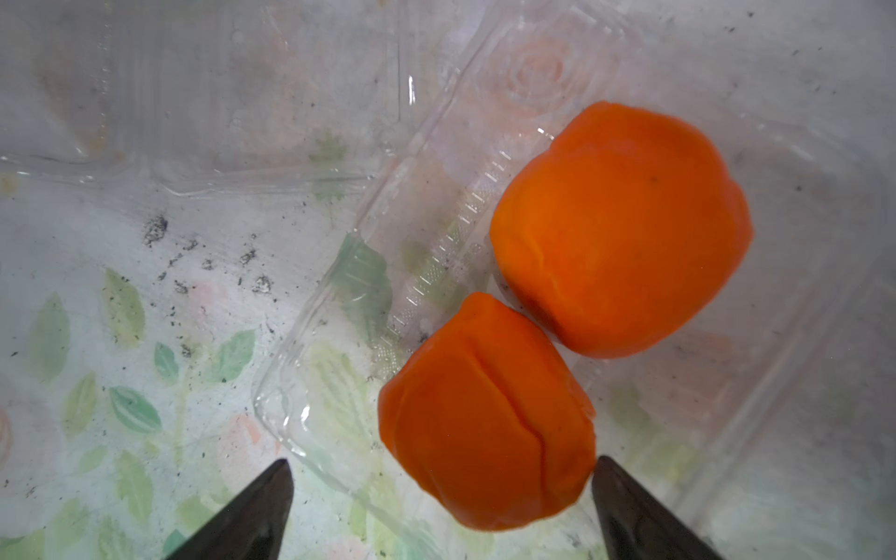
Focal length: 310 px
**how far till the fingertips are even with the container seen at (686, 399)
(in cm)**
4.8

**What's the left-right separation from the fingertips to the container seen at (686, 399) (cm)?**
11.3 right

